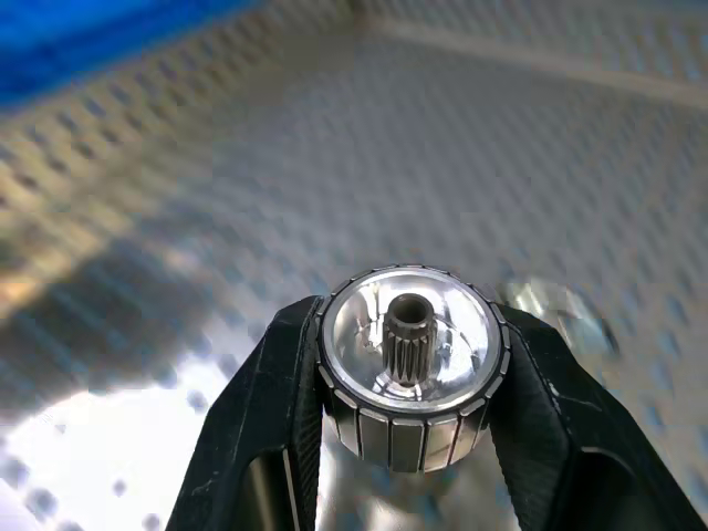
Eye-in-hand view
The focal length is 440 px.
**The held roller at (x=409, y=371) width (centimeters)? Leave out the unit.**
3.3

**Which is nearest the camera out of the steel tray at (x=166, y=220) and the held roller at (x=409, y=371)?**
held roller

